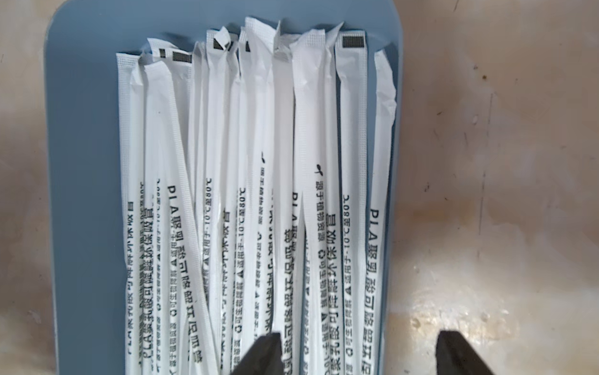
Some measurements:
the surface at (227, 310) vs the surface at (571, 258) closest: surface at (571, 258)
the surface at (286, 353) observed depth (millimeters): 172
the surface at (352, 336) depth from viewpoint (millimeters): 160
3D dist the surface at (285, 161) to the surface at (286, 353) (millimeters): 93
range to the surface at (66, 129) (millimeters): 201
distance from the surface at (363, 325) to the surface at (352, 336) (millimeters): 9
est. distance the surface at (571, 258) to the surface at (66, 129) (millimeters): 260
